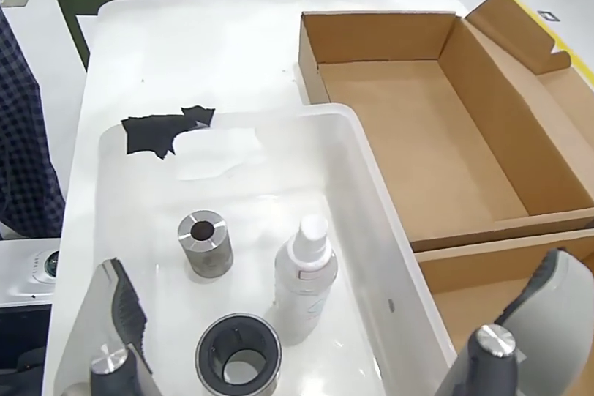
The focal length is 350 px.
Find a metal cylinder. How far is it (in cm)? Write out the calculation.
Position in the image: (201, 233)
Opposite edges: (197, 210), (213, 277)
Size in pixels = √((213 − 197)² + (277 − 210)²) = 69 px
Real size ≈ 5.8 cm
Distance from the camera = focal length × real size / size in pixels = 350 × 5.8 / 69 = 29.4 cm
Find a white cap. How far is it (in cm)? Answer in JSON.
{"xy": [309, 249], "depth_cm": 18.2}
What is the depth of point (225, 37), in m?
0.477
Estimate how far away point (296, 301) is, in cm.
22.1
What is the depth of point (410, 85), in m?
0.453
